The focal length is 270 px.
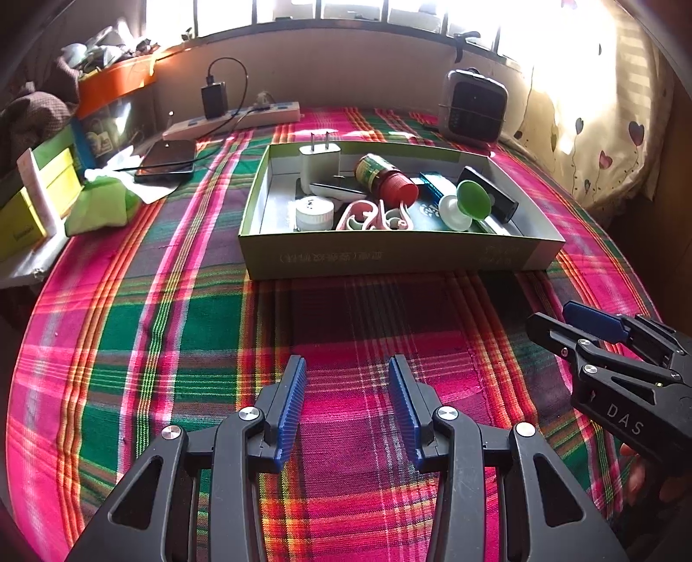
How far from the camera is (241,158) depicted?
271 mm

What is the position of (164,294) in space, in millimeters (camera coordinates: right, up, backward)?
(-123, 0, -151)

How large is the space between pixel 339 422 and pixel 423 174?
22.3cm

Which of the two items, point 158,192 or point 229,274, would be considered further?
point 158,192

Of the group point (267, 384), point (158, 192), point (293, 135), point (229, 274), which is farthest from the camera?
point (293, 135)

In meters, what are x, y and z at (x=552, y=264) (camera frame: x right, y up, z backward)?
(0.192, 0.027, -0.192)

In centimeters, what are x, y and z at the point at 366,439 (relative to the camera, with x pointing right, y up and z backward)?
(1.0, -6.6, -10.8)

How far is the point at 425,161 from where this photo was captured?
24.7 cm

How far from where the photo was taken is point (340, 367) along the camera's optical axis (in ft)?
0.43

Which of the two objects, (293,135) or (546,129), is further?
(546,129)

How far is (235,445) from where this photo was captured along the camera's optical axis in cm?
6.1

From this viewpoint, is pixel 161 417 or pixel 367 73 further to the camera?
pixel 367 73

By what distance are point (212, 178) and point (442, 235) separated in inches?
9.45

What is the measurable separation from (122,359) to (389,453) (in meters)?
0.16

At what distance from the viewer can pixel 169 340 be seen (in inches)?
5.15

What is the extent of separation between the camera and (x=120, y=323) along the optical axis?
134 mm

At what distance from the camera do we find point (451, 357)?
0.14 metres

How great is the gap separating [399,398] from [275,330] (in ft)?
0.26

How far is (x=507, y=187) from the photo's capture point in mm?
223

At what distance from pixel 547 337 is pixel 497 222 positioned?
0.439ft

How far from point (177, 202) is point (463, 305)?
0.27 m

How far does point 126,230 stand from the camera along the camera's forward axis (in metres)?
0.19

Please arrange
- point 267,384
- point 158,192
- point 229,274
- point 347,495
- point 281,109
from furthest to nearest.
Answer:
point 281,109, point 158,192, point 229,274, point 267,384, point 347,495
